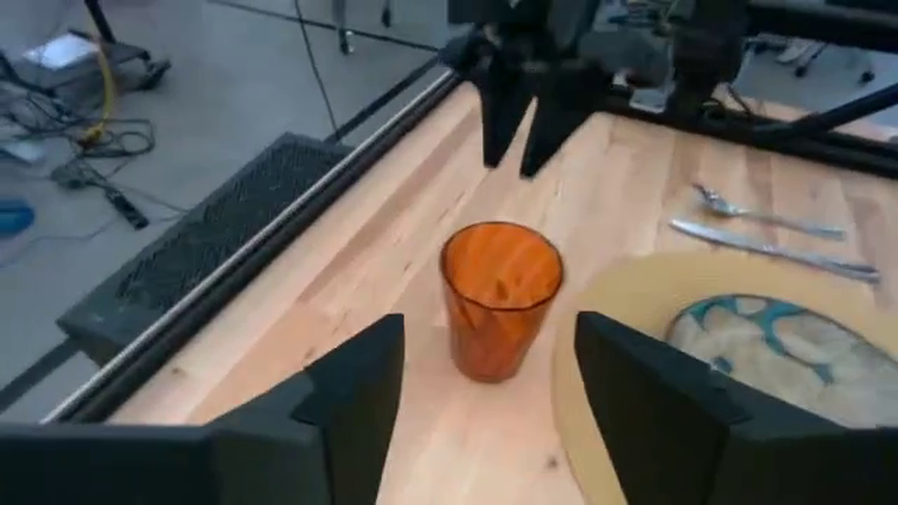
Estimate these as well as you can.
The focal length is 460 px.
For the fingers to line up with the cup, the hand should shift 26 mm right.
